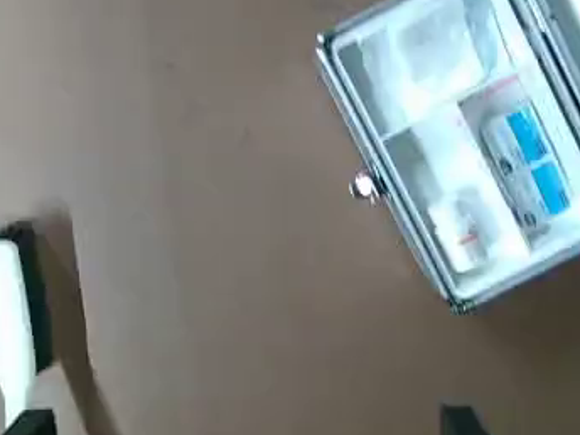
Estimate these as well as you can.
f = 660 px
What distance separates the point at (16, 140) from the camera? 63.1cm.
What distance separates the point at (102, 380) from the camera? 66.6cm.
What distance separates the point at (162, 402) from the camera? 66.9cm.
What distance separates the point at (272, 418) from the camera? 67.0cm.
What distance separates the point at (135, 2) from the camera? 60.9cm.
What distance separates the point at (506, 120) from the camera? 53.1cm.
